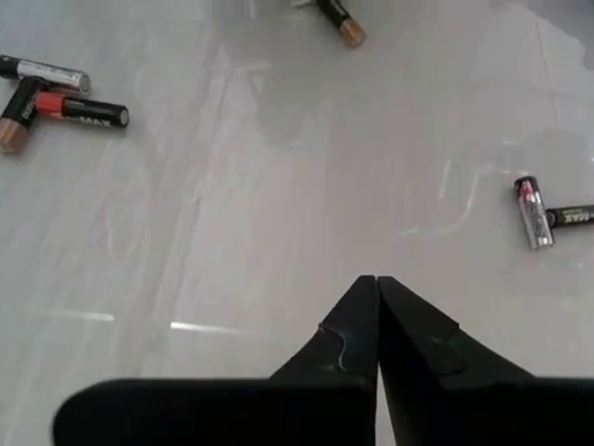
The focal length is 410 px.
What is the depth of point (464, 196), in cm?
26.8
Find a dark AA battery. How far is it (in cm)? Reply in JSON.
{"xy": [576, 216], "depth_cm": 26.2}
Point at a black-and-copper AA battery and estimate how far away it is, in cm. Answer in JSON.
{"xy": [6, 140], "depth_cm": 22.6}
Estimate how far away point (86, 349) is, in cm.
19.9
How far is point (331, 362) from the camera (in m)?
0.06
